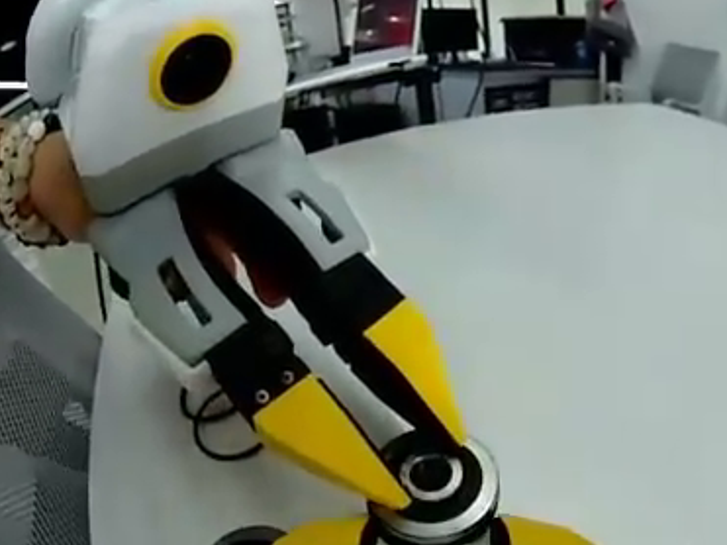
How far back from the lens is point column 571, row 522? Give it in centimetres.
Approximately 10.3cm.

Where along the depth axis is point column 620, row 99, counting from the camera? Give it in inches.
77.0in from the camera.

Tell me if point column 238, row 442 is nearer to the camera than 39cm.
Yes

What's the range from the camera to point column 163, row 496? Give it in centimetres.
Point column 163, row 496 sits about 14.0cm away.

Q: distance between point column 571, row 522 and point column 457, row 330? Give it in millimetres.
I'd say 110mm.

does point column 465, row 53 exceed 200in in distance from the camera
No

